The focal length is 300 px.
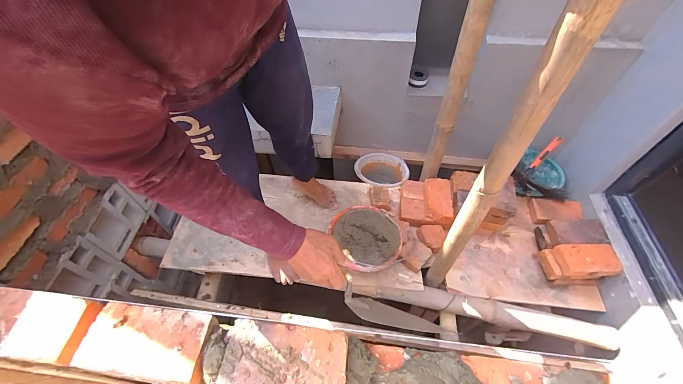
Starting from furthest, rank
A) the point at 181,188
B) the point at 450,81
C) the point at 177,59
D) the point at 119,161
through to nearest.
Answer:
1. the point at 450,81
2. the point at 181,188
3. the point at 119,161
4. the point at 177,59

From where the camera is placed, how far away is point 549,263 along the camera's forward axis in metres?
1.085

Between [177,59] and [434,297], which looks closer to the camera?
[177,59]

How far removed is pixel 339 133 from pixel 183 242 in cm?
82.3

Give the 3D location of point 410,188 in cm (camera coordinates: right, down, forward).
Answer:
(29.4, -1.4, 126.9)

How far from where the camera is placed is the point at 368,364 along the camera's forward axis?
48.5cm

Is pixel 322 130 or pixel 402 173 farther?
pixel 402 173

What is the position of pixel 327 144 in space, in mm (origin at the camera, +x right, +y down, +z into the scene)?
(-55, -180, 1141)

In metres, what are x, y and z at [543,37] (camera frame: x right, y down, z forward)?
(0.658, -0.503, 0.974)

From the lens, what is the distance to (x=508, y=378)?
0.506 meters

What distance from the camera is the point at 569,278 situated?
1.068 m

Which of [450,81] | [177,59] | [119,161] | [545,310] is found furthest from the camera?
[545,310]

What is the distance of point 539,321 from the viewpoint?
1.144m

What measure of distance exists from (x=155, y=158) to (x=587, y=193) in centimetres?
143.6

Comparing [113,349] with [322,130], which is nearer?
[113,349]

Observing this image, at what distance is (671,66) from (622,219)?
1.749ft

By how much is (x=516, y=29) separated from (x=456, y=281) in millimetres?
887

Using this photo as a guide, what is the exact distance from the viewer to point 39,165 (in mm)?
776

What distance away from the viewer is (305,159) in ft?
3.354

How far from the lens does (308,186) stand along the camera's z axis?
1.188 meters

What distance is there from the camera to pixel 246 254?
1.105 meters

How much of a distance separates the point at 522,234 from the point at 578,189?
0.937 ft

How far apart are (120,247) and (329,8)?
110.1 centimetres
